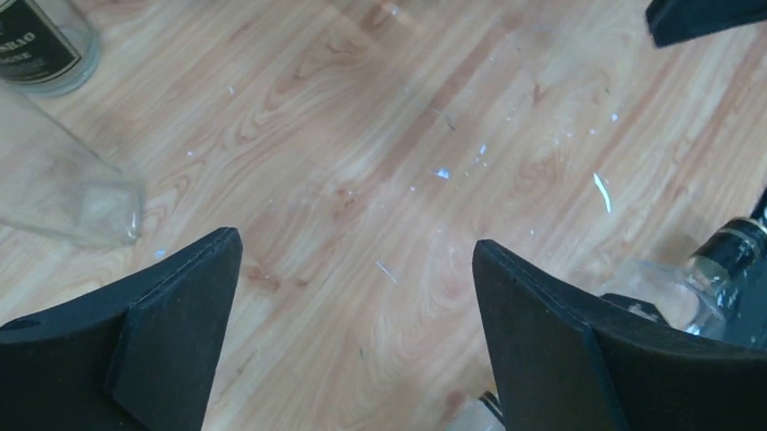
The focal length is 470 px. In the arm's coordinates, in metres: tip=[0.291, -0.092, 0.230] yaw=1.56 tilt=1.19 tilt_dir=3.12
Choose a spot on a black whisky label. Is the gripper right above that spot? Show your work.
Black whisky label: at (11, 39)
Spot straight below the gripper: (350, 299)
Offset right in the image: about -0.232 m
Offset up in the image: about 0.157 m
Image right, in the arm's axes = (cos(yaw), sin(yaw)) = (cos(1.56), sin(1.56)) = (0.011, 1.000)
Image up, in the arm's axes = (-sin(yaw), cos(yaw)) = (-1.000, 0.011)
Move = offset right * image right + offset up * image up = -0.232 * (0.011, 1.000) + 0.157 * (-1.000, 0.011) = (-0.160, -0.230) m
New position = tip + move = (0.291, -0.092) + (-0.160, -0.230) = (0.131, -0.322) m
Length of the move = sqrt((-0.160)^2 + (-0.230)^2) = 0.280 m
Lined up (within 0.02 m)? 0.280 >= 0.02, so no
